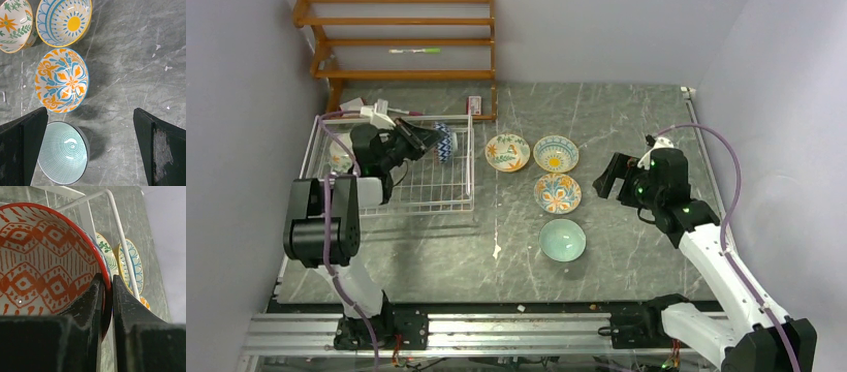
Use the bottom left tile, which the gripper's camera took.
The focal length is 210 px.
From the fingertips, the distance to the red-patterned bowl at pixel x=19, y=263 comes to 8 centimeters.
